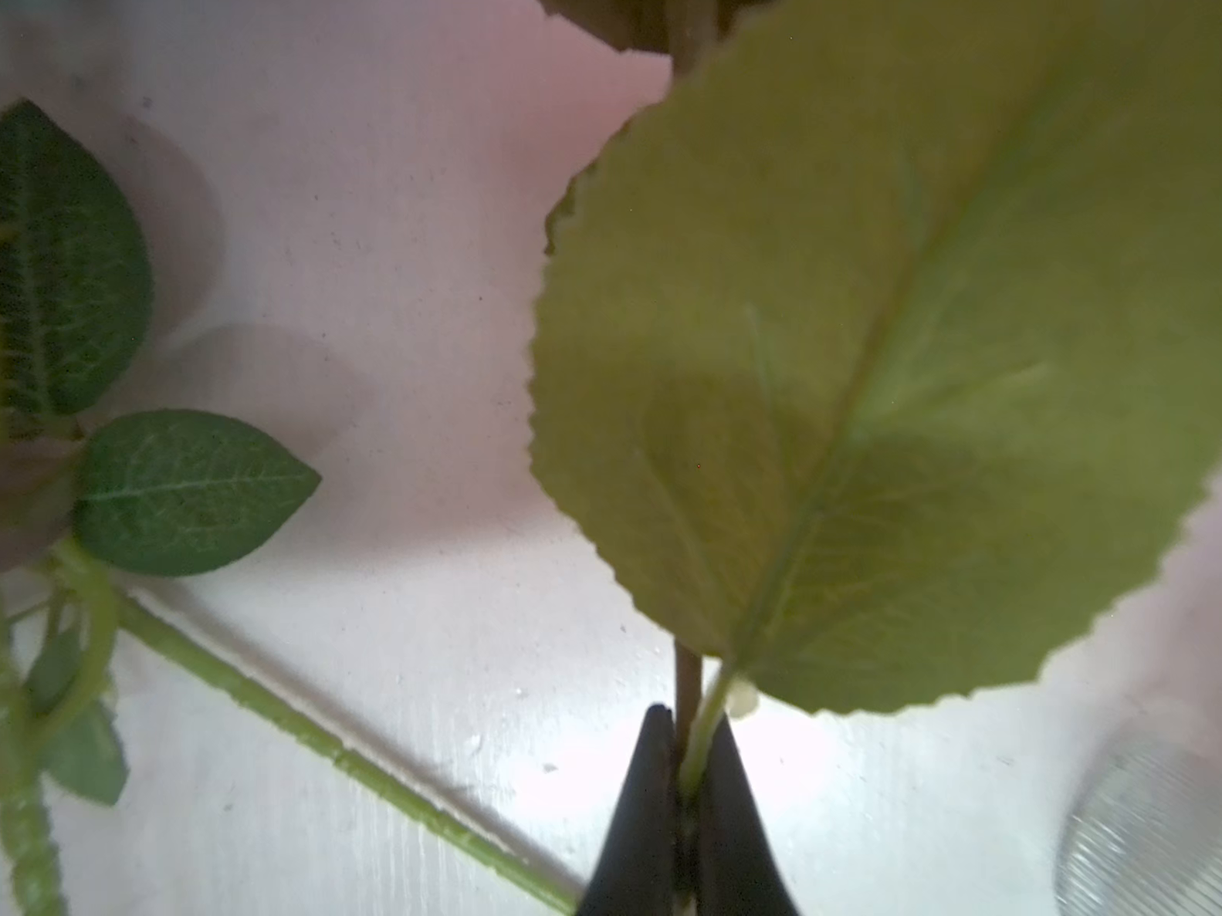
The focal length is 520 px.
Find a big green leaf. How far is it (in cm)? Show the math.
Pixel: (194, 486)
Opposite edges: (187, 574), (207, 412)
Size in the image = √((207 - 187)² + (574 - 412)²) = 163 px
Actual size ≈ 3.0 cm
Depth = focal length × actual size / size in the image = 520 × 3.0 / 163 = 9.6 cm
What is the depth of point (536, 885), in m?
0.144
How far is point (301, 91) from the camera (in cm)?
11.7
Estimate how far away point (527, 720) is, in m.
0.141
